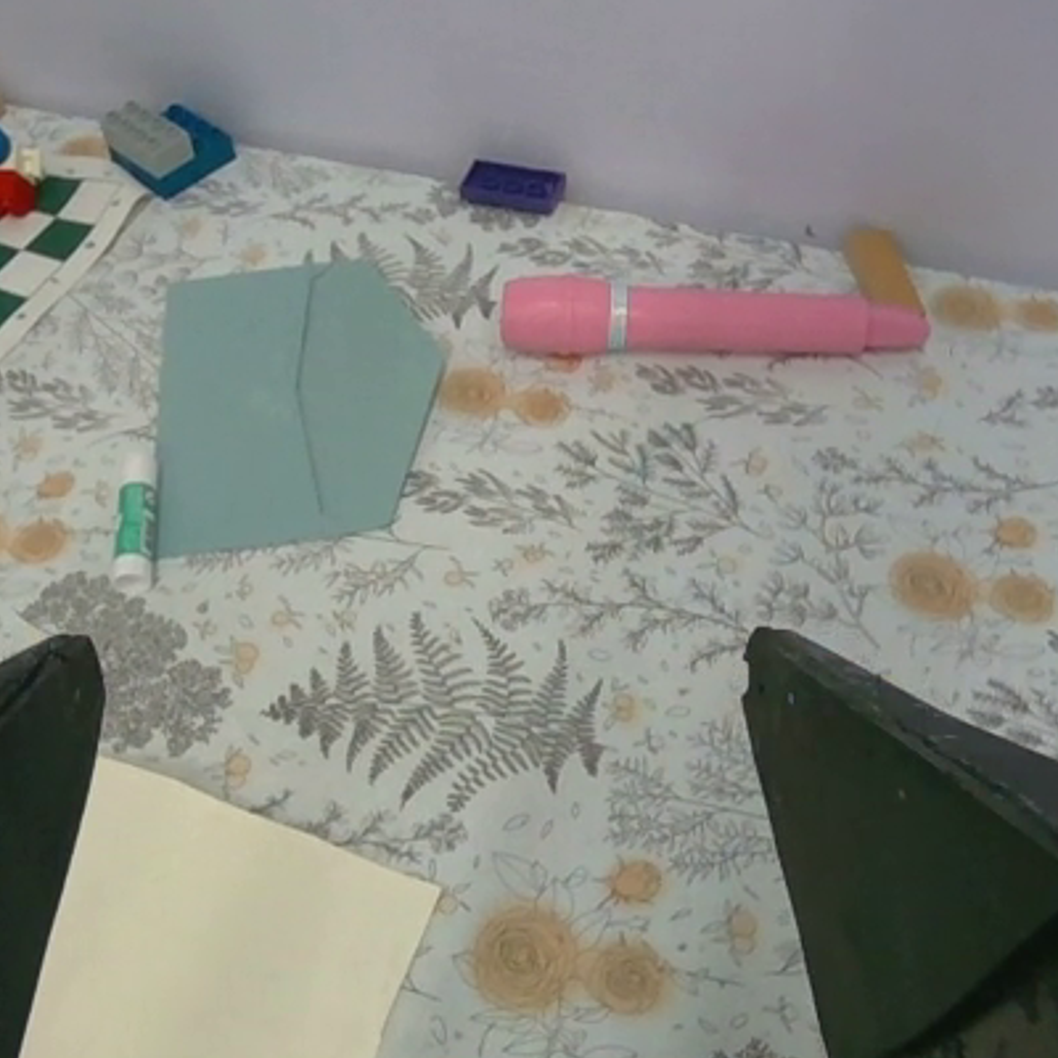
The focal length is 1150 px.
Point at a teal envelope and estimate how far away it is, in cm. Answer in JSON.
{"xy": [302, 366], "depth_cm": 67.7}
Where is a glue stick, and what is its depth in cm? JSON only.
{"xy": [138, 472], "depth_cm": 62.7}
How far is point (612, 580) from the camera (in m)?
0.566
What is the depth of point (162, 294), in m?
0.728
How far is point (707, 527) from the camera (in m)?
0.580
